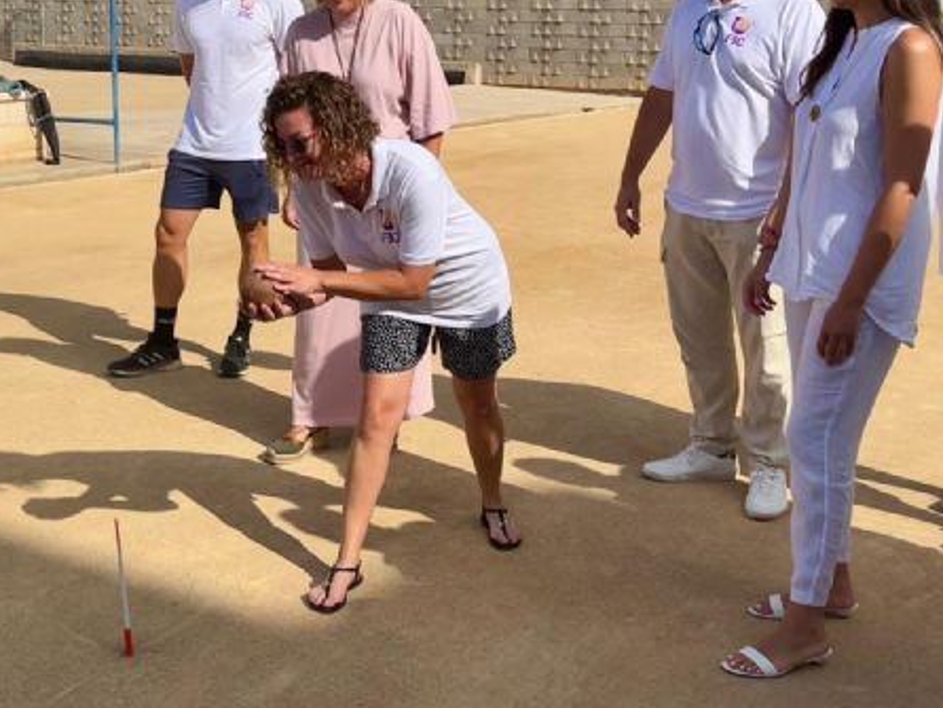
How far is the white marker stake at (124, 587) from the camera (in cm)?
289.3
